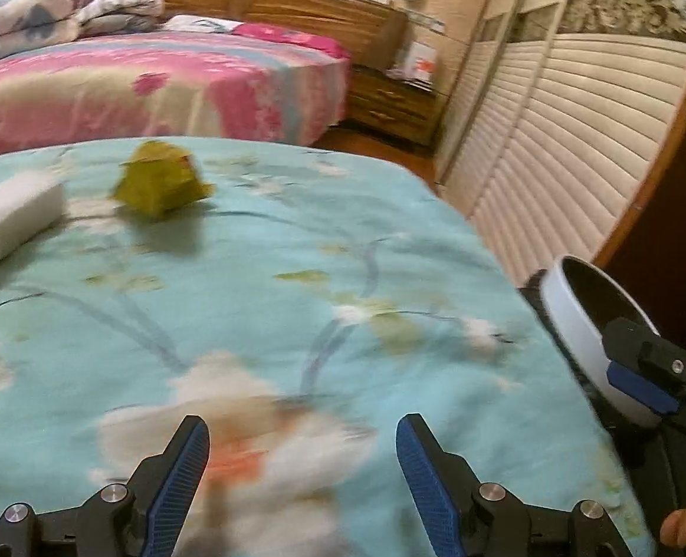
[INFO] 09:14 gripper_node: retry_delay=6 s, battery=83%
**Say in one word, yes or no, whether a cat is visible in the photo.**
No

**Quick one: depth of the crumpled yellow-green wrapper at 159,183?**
21.6 cm.

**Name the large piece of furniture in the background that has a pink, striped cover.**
It is a bed.

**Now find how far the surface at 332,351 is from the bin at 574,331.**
19.1 cm.

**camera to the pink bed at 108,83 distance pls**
51.9 cm.

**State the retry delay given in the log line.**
The retry delay is 6 s.

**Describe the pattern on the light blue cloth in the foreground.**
Large flowers with branches and leaves

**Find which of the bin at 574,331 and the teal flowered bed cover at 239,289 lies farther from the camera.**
The bin.

